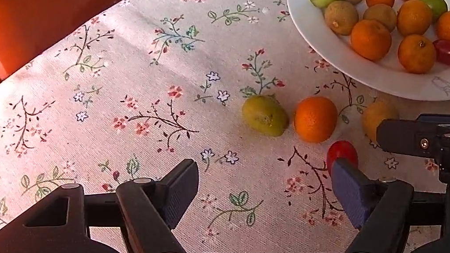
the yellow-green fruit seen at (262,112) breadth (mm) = 30
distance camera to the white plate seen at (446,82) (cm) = 23
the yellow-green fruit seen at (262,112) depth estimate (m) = 0.20
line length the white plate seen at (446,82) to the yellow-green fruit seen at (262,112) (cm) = 15
